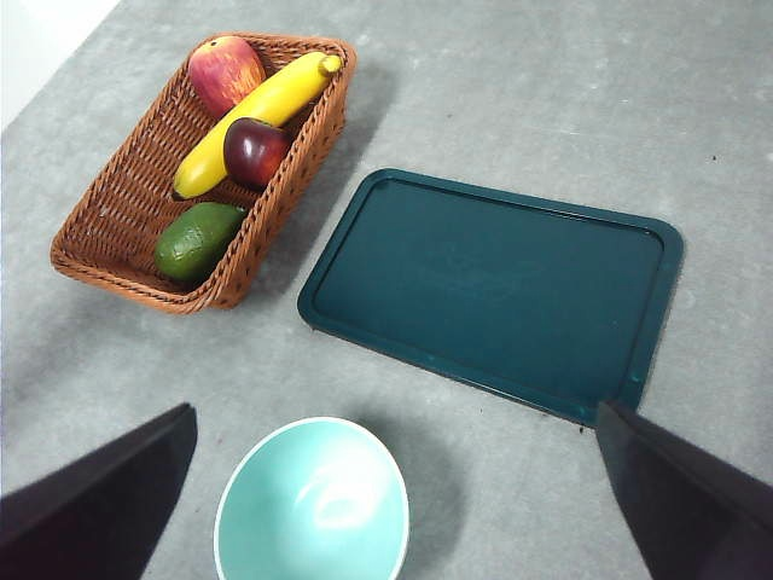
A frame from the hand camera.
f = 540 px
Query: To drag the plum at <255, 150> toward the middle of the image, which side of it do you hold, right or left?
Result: right
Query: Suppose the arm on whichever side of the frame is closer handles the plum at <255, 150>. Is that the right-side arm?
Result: no
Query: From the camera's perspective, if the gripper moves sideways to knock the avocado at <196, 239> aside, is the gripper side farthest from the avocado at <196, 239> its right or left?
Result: right
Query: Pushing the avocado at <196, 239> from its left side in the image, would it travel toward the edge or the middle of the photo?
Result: the middle
